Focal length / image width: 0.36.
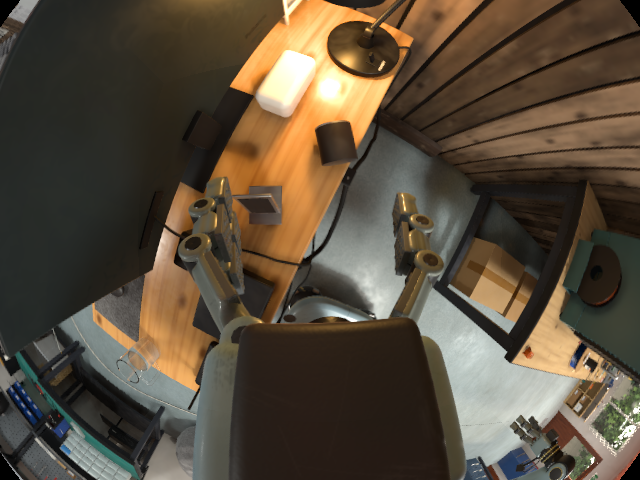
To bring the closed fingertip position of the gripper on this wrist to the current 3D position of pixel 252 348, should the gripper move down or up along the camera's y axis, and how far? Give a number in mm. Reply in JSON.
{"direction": "down", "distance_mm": 39}

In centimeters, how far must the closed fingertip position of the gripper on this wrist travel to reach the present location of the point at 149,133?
29.3

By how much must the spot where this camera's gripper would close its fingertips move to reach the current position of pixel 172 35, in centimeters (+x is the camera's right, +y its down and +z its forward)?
(-17.9, -23.1, 1.9)

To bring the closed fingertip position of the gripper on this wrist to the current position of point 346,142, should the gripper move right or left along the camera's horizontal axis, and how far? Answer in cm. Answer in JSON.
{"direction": "right", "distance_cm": 5.0}

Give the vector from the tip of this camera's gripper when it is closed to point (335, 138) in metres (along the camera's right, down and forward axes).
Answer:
(0.030, -0.155, 0.232)

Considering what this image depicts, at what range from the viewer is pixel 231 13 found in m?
0.216

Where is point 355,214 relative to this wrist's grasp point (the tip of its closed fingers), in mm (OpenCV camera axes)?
(194, -115, 1082)

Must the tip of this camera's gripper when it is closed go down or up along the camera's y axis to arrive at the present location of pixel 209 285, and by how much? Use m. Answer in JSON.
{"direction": "down", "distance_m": 0.037}

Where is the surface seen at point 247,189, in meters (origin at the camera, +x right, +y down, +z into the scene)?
(-0.151, -0.105, 0.458)

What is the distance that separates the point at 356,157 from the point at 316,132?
0.087m

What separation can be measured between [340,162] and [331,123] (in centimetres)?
7.8

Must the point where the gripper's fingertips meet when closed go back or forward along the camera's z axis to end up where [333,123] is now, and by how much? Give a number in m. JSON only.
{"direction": "forward", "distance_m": 0.227}

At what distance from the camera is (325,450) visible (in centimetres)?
2.1

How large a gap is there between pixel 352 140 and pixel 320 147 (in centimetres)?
6.0

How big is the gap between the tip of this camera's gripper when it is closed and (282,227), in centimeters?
34.0

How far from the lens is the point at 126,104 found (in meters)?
0.173

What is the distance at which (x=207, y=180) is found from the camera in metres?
0.443

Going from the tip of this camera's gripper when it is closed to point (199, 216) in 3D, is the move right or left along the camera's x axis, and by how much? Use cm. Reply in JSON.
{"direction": "left", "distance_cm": 5.5}

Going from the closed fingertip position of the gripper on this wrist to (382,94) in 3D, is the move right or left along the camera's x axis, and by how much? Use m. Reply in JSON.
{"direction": "right", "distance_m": 0.140}

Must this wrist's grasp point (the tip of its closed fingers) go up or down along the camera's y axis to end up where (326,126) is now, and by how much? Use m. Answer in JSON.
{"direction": "up", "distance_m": 0.178}
